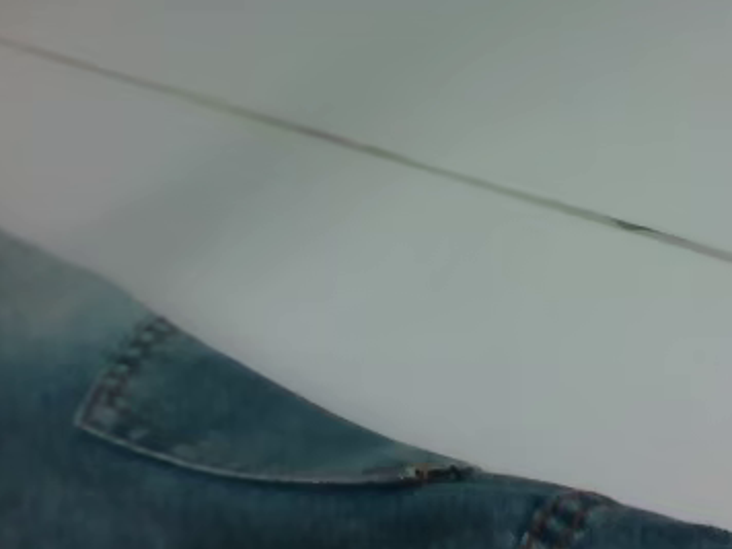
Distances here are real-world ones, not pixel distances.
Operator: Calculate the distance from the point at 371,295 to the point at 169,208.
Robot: approx. 10 cm
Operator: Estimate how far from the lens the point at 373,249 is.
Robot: approx. 43 cm
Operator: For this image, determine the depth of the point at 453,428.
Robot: approx. 35 cm
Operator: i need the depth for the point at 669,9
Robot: approx. 53 cm
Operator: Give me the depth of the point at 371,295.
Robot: approx. 41 cm
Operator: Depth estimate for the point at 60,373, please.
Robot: approx. 36 cm
